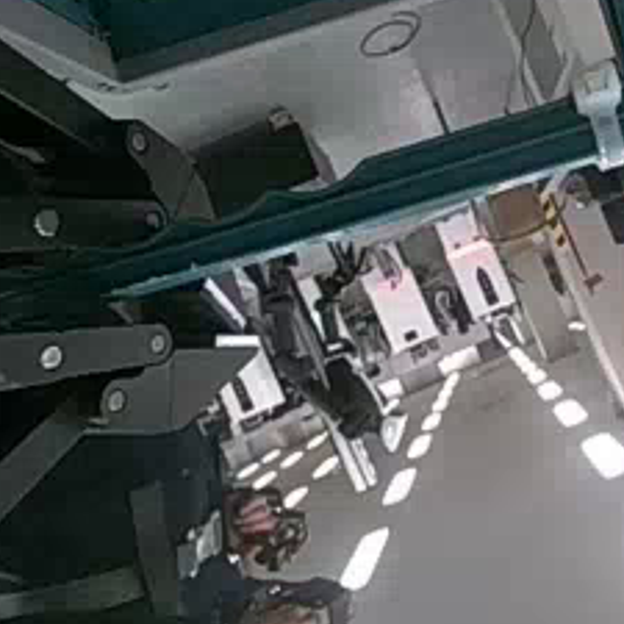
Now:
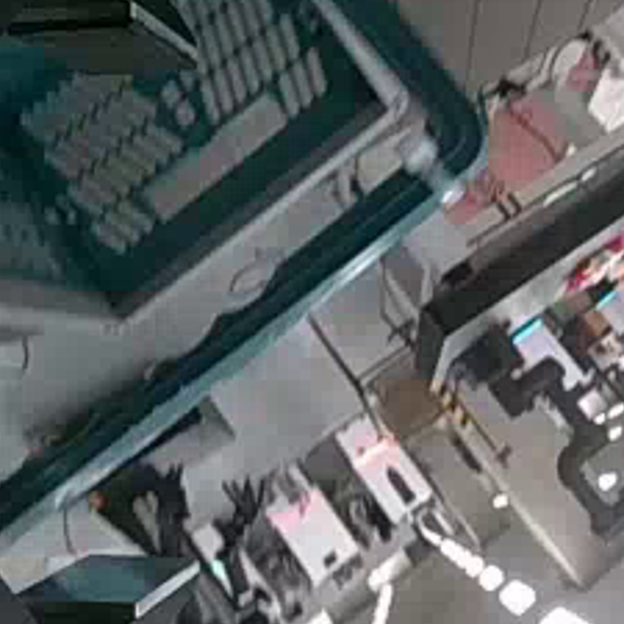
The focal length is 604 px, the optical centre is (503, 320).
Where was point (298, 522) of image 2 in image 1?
[388, 295]
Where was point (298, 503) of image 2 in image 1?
[391, 278]
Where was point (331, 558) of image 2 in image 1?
[411, 335]
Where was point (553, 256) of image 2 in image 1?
out of view
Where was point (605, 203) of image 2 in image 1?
out of view
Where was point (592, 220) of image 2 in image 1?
out of view
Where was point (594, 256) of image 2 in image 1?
out of view
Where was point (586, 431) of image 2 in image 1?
out of view
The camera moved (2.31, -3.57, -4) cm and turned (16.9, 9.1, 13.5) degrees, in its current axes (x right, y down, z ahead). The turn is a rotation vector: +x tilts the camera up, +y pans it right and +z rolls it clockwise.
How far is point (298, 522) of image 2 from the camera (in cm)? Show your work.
Same point in image 1: (388, 295)
Lens distortion: small
With the camera's turn undone = (388, 295) rotated by (-16.9, -9.1, -13.5) degrees = (297, 521)
Shift in x = 297 - 298 = -1 px, too small to triangulate
Estimated depth ≈ 556.3 cm
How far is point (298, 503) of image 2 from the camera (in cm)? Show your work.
Same point in image 1: (391, 278)
Lens distortion: small
With the camera's turn undone = (391, 278) rotated by (-16.9, -9.1, -13.5) degrees = (298, 501)
Shift in y = 501 - 503 = -2 px, too small to triangulate
Estimated depth ≈ 559.1 cm
